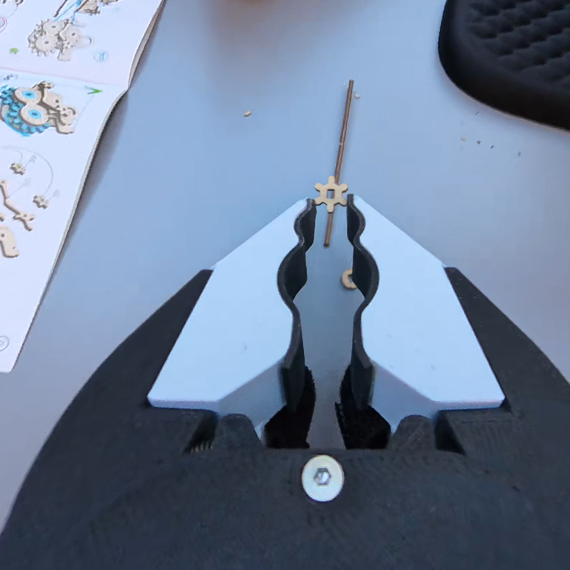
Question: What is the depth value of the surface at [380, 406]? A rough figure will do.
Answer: The surface at [380, 406] is at a depth of 0.08 m.

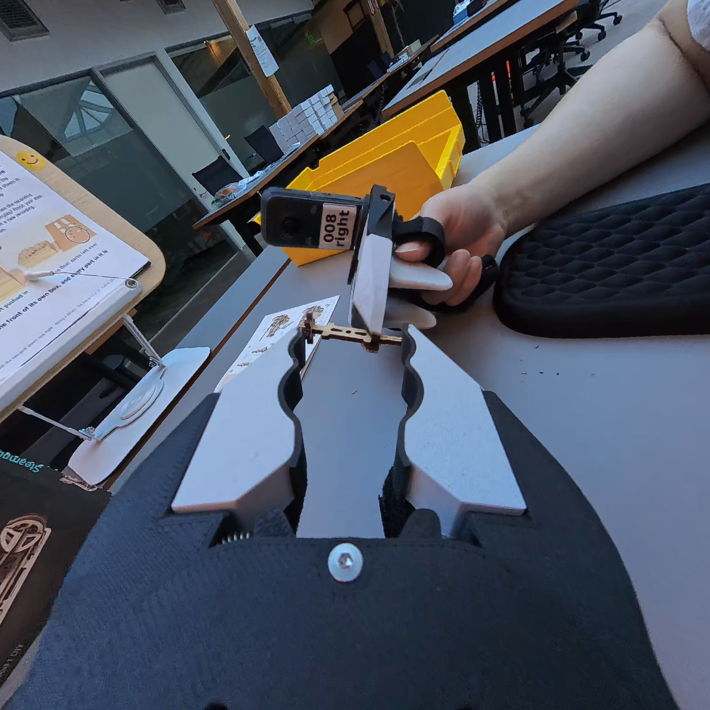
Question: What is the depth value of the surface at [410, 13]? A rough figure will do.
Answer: The surface at [410, 13] is at a depth of 4.93 m.

